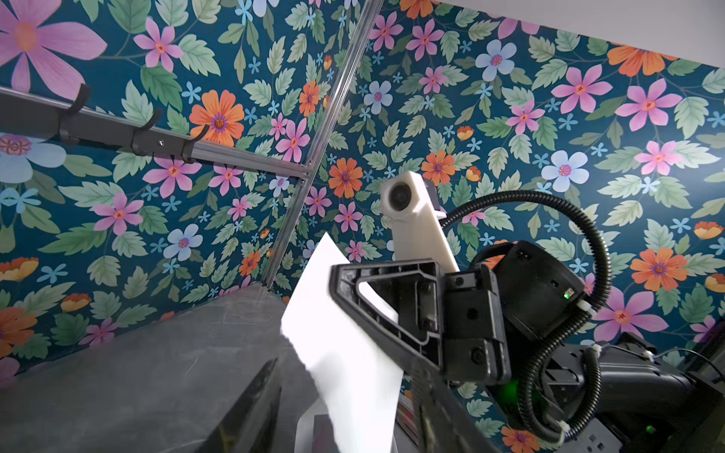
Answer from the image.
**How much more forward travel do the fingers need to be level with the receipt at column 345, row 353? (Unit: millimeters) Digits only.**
27

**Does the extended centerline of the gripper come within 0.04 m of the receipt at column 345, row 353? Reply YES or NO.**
YES

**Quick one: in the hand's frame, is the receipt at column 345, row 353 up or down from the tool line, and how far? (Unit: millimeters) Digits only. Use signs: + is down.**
24

